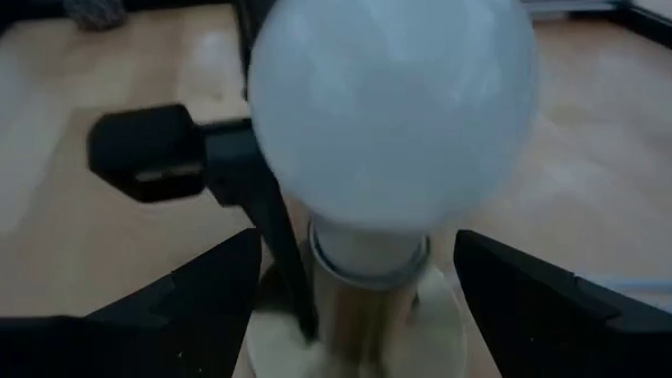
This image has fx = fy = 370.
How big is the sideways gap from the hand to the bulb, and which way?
left by 7 mm
